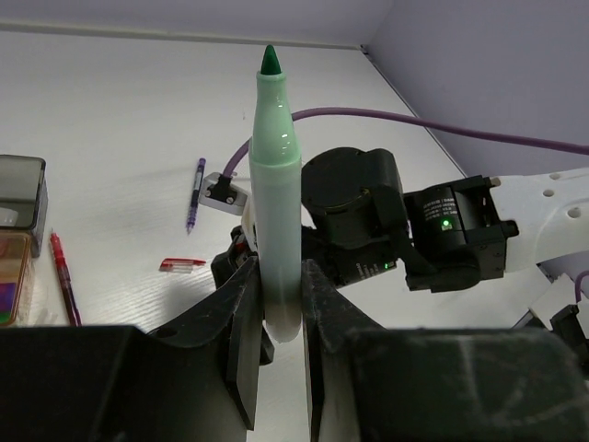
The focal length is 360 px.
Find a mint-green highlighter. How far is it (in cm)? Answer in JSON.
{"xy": [274, 151], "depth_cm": 9.2}
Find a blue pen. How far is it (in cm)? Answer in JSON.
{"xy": [190, 220], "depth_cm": 44.0}
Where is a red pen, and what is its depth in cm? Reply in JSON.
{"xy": [62, 269], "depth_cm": 34.8}
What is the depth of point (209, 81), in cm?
59.6
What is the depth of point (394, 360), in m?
0.03
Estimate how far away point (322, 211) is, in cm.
24.0
